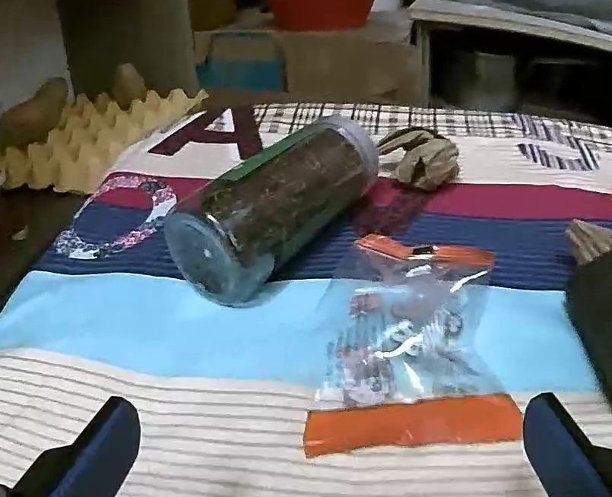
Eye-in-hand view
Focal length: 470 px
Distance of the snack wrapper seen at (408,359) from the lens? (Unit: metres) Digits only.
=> 0.196
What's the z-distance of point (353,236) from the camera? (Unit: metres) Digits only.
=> 0.273
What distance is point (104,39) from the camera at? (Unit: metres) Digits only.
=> 0.690
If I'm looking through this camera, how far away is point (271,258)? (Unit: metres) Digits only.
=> 0.231
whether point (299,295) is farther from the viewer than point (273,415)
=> yep
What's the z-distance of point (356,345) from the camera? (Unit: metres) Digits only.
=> 0.206
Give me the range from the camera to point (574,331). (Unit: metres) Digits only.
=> 0.201
